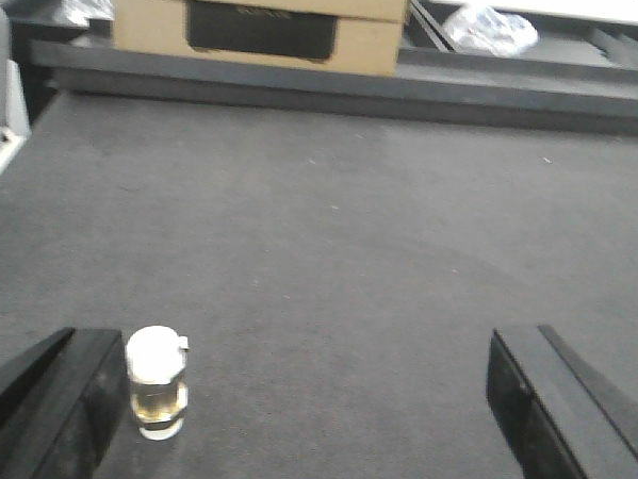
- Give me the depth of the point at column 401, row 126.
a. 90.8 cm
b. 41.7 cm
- a
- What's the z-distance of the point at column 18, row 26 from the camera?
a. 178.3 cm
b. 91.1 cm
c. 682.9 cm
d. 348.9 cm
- b
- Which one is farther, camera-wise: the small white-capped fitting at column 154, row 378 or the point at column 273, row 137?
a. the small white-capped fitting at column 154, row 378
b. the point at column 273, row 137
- b
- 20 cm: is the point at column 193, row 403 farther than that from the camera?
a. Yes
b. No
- a
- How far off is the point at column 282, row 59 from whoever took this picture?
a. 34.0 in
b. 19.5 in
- a
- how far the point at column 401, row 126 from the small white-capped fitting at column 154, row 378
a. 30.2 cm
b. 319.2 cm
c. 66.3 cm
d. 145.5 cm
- c
